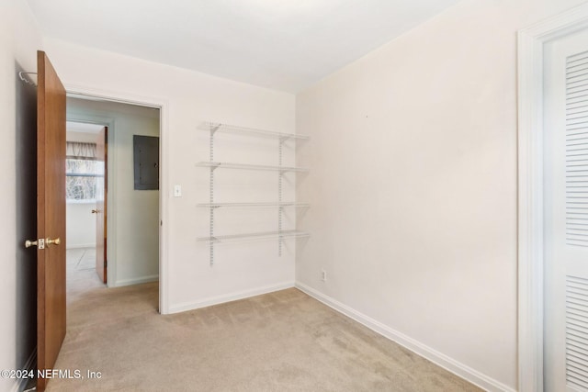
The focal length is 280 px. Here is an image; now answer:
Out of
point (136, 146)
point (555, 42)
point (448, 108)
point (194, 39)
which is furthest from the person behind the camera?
point (136, 146)

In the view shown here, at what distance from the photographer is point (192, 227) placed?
116 inches

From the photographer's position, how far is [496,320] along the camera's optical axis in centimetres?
171

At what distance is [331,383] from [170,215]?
2.06m

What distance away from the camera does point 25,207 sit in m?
1.85

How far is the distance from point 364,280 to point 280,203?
4.34ft

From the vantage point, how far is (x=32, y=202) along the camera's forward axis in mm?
2018

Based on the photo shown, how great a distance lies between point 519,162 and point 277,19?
1820 millimetres

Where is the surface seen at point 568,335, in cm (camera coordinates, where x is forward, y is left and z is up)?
(151, -148, -75)

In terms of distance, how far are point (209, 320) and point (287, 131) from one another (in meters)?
2.31

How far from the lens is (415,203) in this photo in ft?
7.13

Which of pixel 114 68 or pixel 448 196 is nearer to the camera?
pixel 448 196

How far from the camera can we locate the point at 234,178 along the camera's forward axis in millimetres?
3197

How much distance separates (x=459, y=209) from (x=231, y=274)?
2384 millimetres

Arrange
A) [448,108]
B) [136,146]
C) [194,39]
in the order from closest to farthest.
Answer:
1. [448,108]
2. [194,39]
3. [136,146]

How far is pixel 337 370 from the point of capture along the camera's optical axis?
6.37 feet

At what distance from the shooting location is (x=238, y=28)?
215 cm

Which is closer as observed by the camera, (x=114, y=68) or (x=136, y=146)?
(x=114, y=68)

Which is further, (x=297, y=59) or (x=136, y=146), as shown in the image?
(x=136, y=146)

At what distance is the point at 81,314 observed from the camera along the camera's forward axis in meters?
2.79

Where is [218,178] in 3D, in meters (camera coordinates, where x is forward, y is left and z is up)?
(3.09, 0.83, 0.19)

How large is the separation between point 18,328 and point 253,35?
8.41 ft

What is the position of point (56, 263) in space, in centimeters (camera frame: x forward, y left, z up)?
(201, 170, -48)
